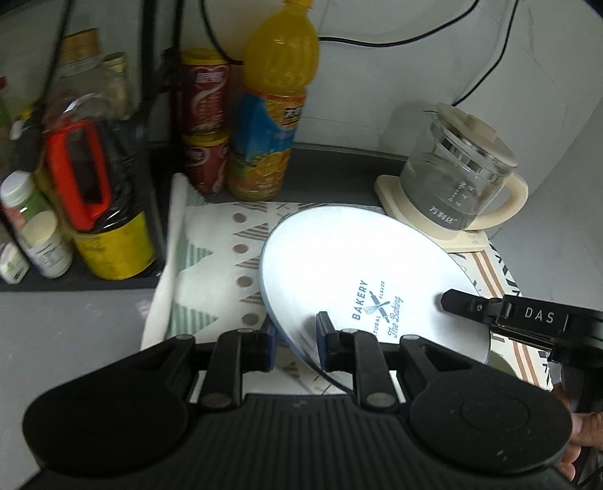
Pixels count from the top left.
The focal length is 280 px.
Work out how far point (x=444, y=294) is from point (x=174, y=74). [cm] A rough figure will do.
Approx. 35 centimetres.

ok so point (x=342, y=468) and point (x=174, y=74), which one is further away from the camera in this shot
Point (x=174, y=74).

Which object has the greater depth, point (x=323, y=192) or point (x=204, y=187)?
Point (x=323, y=192).

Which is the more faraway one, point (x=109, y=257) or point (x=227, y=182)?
Point (x=227, y=182).

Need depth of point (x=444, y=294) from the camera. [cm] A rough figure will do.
Approx. 19 centimetres.

